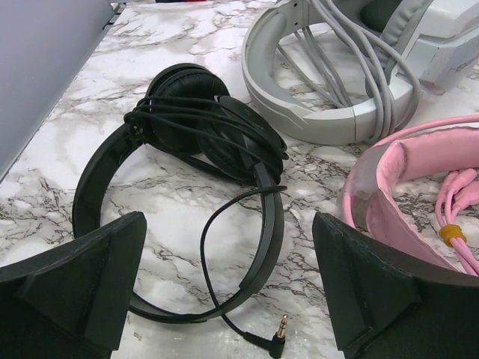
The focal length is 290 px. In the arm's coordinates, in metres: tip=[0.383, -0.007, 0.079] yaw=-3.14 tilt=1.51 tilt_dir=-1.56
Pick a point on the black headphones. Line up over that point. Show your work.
Black headphones: pixel (187, 116)
Spot straight below the gripper: (241, 266)
Gap right in the picture ≈ -0.031 m
Gap up in the picture ≈ 0.080 m
Picture right, in the arm's axes = (cos(yaw), sin(yaw)) = (cos(-3.14), sin(-3.14)) = (-1.000, -0.002)
Picture up, in the arm's axes = (-sin(yaw), cos(yaw)) = (0.002, -1.000)
Move = gap right × picture right + gap up × picture up = -0.031 × (-1.000, -0.002) + 0.080 × (0.002, -1.000) = (0.031, -0.080) m
New position = tip + move = (0.383, -0.007) + (0.031, -0.080) = (0.414, -0.087) m
Distance to move = √(0.031² + (-0.080)²) = 0.086 m
Lined up already (within 0.02 m)? 0.086 ≥ 0.02, so no
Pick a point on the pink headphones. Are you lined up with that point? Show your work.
Pink headphones: pixel (401, 157)
Spot straight below the gripper: (241, 266)
Gap right in the picture ≈ 0.109 m
Gap up in the picture ≈ 0.055 m
Picture right, in the arm's axes = (cos(yaw), sin(yaw)) = (cos(-3.14), sin(-3.14)) = (-1.000, -0.002)
Picture up, in the arm's axes = (-sin(yaw), cos(yaw)) = (0.002, -1.000)
Move = gap right × picture right + gap up × picture up = 0.109 × (-1.000, -0.002) + 0.055 × (0.002, -1.000) = (-0.109, -0.055) m
New position = tip + move = (0.383, -0.007) + (-0.109, -0.055) = (0.274, -0.062) m
Distance to move = √((-0.109)² + (-0.055)²) = 0.122 m
Lined up (within 0.02 m)? 0.122 ≥ 0.02, so no
